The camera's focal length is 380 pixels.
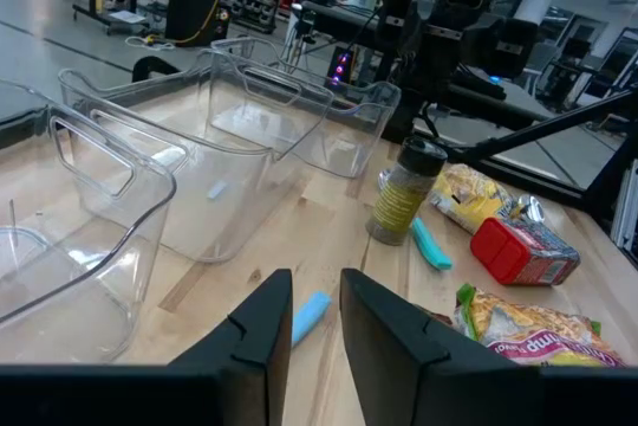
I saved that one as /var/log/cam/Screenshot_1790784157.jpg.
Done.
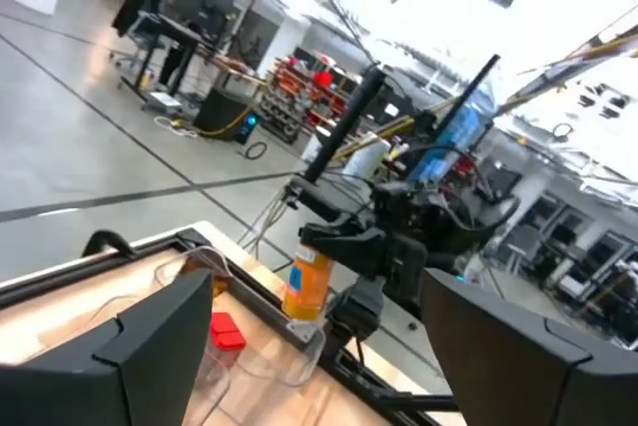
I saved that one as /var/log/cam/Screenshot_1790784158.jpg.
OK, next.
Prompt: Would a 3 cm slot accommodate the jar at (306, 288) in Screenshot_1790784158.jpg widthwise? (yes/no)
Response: No.

